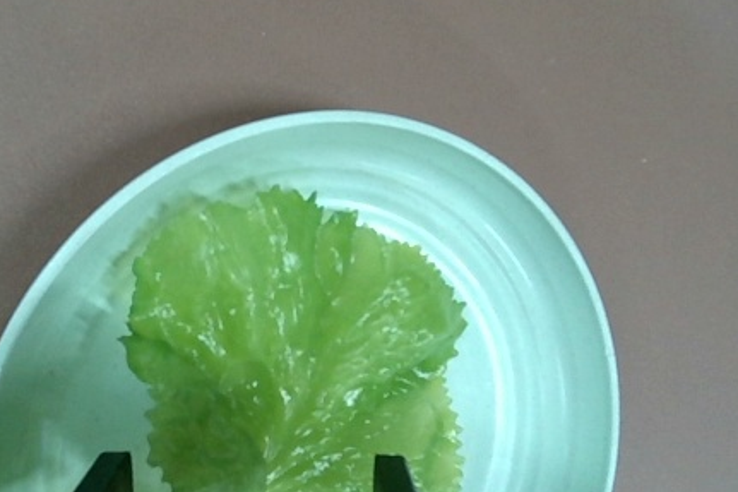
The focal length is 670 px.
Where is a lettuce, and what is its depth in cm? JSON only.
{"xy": [290, 372], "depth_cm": 16.3}
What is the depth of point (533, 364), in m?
0.225
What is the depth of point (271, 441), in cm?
16.1
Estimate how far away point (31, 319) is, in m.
0.153
